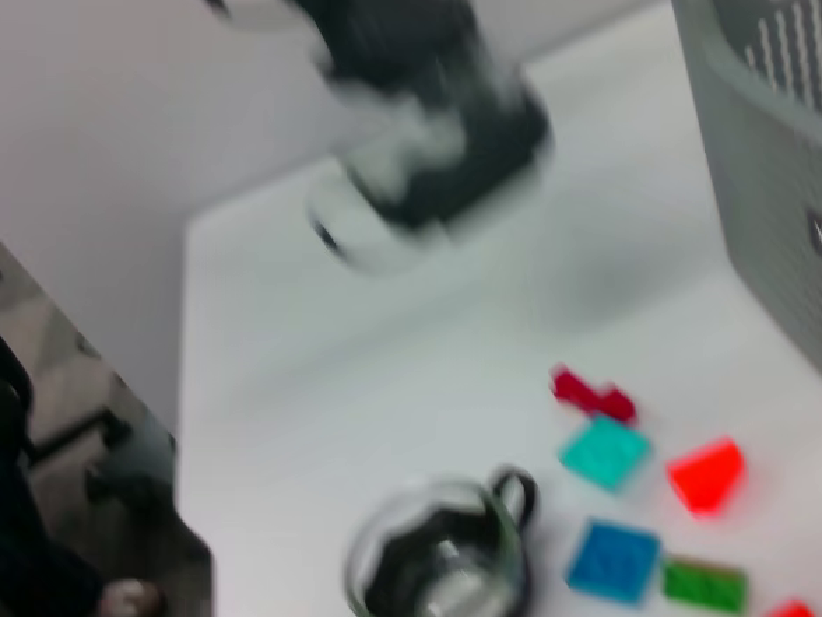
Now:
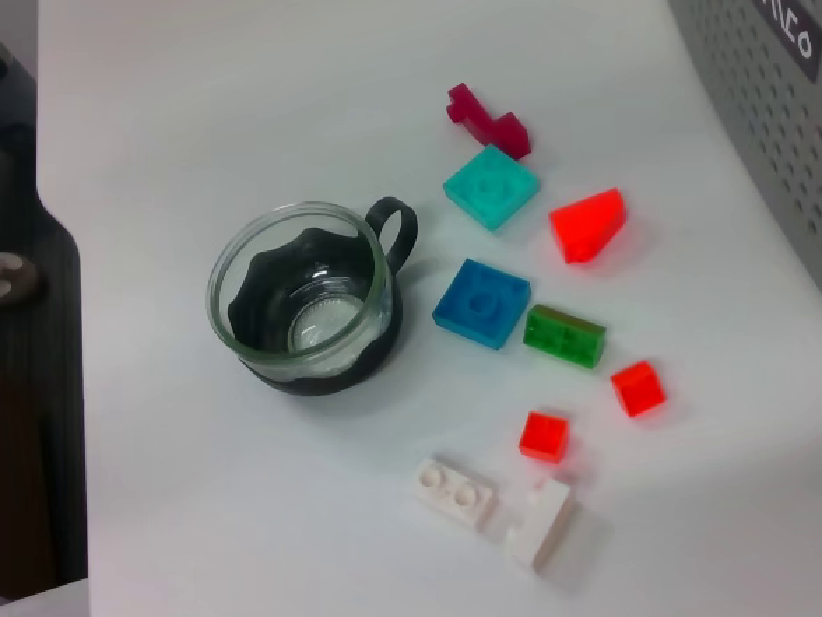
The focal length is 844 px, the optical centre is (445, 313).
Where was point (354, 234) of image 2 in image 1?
[478, 502]
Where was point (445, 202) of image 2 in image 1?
[560, 470]
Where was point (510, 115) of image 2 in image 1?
[611, 383]
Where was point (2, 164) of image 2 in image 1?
[122, 515]
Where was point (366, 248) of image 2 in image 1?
[491, 515]
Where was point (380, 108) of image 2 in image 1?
[488, 393]
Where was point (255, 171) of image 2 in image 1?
[376, 461]
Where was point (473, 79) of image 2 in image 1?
[570, 359]
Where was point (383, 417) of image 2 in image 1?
out of view
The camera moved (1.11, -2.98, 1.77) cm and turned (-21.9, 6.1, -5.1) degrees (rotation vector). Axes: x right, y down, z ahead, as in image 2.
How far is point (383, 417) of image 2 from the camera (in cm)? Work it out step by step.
Match in image 1: out of view, so can't triangulate
Depth ≈ 35.5 cm
